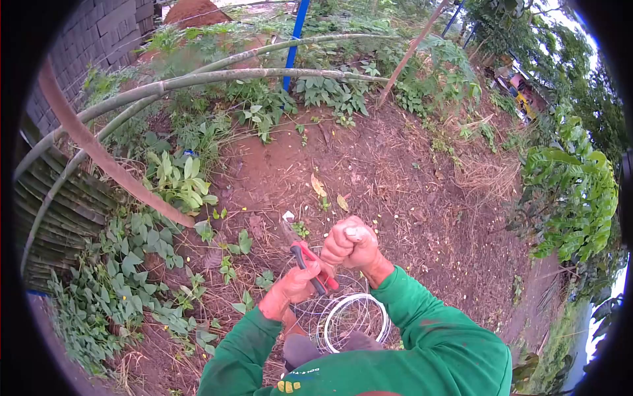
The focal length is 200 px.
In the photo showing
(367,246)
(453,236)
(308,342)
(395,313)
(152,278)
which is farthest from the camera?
(453,236)

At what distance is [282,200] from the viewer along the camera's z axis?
4.352 ft

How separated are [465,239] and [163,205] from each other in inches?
102.21

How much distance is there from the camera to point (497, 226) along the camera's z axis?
2.113 m

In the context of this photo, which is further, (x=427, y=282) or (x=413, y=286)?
(x=427, y=282)

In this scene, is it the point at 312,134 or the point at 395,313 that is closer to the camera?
the point at 395,313

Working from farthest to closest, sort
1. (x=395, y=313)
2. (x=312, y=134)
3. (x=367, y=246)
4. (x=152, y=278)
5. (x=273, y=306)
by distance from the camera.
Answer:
(x=312, y=134), (x=152, y=278), (x=273, y=306), (x=395, y=313), (x=367, y=246)

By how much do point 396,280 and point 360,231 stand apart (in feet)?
0.438

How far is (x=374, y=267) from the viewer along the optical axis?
33.0 centimetres

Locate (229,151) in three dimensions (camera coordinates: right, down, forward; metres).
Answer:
(-0.628, -0.317, 1.239)

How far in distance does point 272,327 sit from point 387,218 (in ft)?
4.388

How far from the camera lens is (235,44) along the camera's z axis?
3.165 feet

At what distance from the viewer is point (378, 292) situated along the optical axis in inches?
13.02

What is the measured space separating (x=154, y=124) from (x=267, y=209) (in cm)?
108.1

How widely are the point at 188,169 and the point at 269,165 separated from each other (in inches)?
24.94

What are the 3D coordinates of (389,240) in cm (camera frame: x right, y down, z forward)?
(50.5, 32.0, 146.4)

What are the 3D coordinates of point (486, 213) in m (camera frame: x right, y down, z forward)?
(2.149, 0.189, 2.016)

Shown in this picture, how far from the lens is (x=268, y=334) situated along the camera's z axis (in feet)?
1.082

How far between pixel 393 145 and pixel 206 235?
67.01 inches

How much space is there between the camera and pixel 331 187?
57.89 inches

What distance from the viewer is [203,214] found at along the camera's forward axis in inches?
41.82

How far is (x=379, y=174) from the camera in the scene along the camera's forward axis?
163.6 cm

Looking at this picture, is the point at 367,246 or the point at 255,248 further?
the point at 255,248
